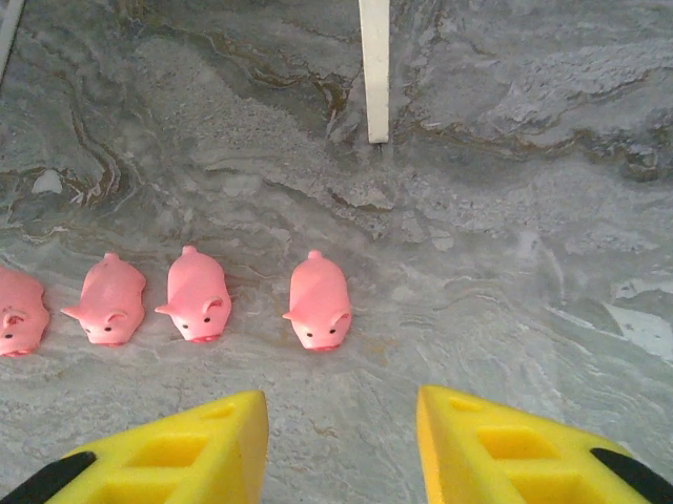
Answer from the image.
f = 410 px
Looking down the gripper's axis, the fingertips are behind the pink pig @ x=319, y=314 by 0.097 m.
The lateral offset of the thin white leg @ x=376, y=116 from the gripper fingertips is 0.021 m to the right.
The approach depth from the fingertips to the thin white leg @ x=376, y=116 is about 0.167 m.
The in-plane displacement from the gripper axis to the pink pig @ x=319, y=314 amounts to 0.010 m to the left and 0.040 m down.
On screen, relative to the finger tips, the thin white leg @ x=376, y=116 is higher.
